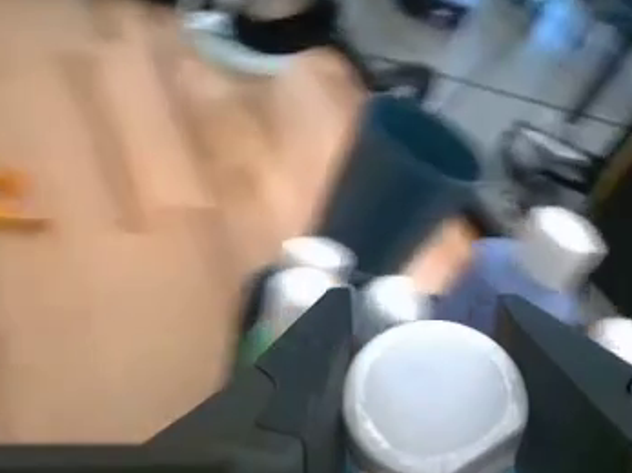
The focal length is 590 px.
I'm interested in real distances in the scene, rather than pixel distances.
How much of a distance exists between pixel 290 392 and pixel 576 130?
3573 mm

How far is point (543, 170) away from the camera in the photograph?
2845 millimetres

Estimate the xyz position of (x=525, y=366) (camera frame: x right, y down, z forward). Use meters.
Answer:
(0.032, 0.020, 0.087)

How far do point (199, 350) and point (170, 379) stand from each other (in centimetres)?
2.6

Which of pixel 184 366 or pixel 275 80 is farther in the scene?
pixel 275 80

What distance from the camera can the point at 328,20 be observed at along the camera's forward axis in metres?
0.549

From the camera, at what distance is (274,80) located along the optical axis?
2.035ft

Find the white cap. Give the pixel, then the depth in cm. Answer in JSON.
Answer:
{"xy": [428, 404], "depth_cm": 8.1}

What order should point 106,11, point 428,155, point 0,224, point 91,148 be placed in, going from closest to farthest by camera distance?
point 0,224
point 428,155
point 91,148
point 106,11

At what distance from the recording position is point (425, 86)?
0.704 meters

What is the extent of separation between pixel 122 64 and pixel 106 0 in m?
0.120

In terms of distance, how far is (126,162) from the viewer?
42.4 cm

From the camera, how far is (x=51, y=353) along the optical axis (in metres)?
0.292

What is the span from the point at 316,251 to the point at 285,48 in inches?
13.93

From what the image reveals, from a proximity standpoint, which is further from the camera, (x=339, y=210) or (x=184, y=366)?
(x=339, y=210)

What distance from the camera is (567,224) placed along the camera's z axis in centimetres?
23.3

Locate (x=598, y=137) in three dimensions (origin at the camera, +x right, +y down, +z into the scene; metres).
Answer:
(1.792, -0.631, 3.603)

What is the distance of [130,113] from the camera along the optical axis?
472 mm
